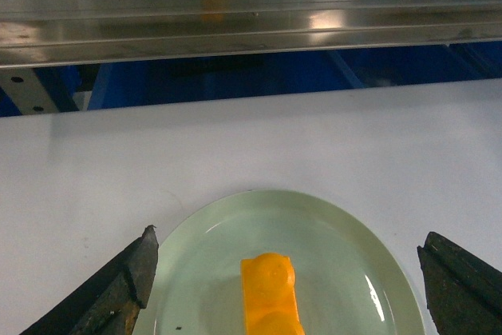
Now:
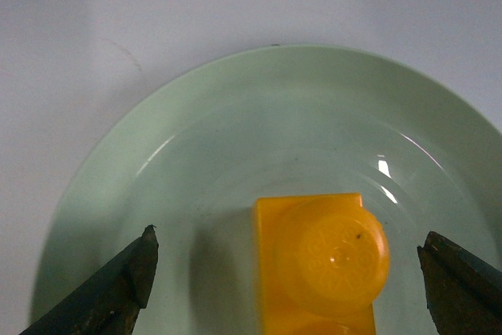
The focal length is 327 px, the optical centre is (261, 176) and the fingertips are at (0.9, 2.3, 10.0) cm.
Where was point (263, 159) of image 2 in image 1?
[246, 248]
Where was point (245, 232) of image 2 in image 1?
[238, 288]
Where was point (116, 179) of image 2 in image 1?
[169, 261]
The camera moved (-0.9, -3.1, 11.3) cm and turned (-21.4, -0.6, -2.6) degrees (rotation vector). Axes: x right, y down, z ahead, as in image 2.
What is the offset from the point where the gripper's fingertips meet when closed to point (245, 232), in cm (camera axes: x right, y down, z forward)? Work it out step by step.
Match in image 1: (238, 288)
Lens distortion: small
With the camera's turn undone = (238, 288) rotated by (21.4, 0.6, 2.6) degrees = (241, 161)
Disparity in y = 161 - 232 = -71 px
Pixels from centre = 161 - 176 = -15 px
Depth = (focal length * move down - pixels from centre * move ahead) / disparity = (327 * (-3.1) - (-15) * 11.3) / (-71) = (-1013.7 - (-169.5)) / (-71) = -844.2 / (-71) = 11.9 cm
Right of the camera = (x - centre x) * depth / focal length = (245 - 261) * 11.9 / 327 = -0.6 cm
Down from the camera = (y - centre y) * depth / focal length = (232 - 176) * 11.9 / 327 = 2.0 cm
From the fingertips = (right, down, depth) - fingertips = (-0.6, 2.0, 11.9) - (0.9, 2.3, 10.0) = (-1.5, -0.3, 1.9) cm
Would the fingertips close on that exact spot? no
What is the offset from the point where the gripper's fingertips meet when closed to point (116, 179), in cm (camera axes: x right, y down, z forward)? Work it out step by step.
Match in image 1: (169, 261)
Lens distortion: small
With the camera's turn undone = (169, 261) rotated by (21.4, 0.6, 2.6) degrees = (174, 133)
Disparity in x = 174 - 116 = 58 px
Pixels from centre = 174 - 261 = -87 px
Depth = (focal length * move right - pixels from centre * move ahead) / disparity = (327 * (-0.9) - (-87) * 11.3) / 58 = (-294.3 - (-983.1)) / 58 = 688.8 / 58 = 11.9 cm
Right of the camera = (x - centre x) * depth / focal length = (116 - 261) * 11.9 / 327 = -5.3 cm
Down from the camera = (y - centre y) * depth / focal length = (179 - 176) * 11.9 / 327 = 0.1 cm
From the fingertips = (right, down, depth) - fingertips = (-5.3, 0.1, 11.9) - (0.9, 2.3, 10.0) = (-6.2, -2.2, 1.9) cm
Would the fingertips close on that exact spot? no
